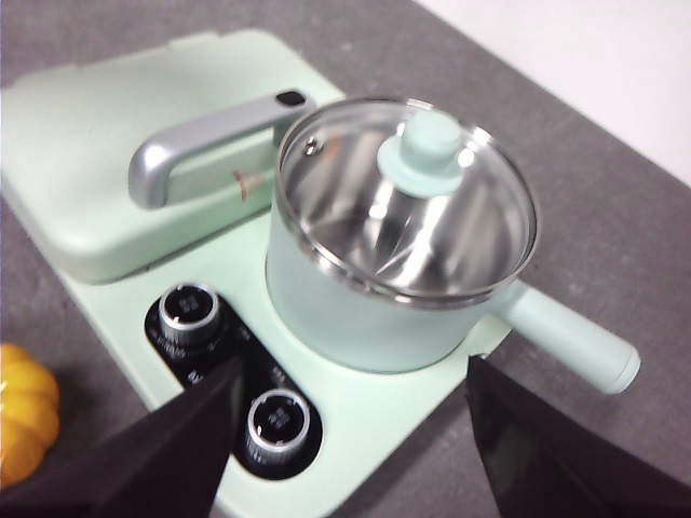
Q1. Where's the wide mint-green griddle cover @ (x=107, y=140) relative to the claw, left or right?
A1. left

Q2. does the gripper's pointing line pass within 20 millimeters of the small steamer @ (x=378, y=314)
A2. No

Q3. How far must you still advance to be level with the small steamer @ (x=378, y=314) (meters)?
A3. 0.121

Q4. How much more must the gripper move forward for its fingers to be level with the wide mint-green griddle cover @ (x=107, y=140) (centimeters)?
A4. 23.2

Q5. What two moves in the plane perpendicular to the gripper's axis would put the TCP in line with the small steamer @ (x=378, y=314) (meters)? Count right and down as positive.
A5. (0.012, 0.047)

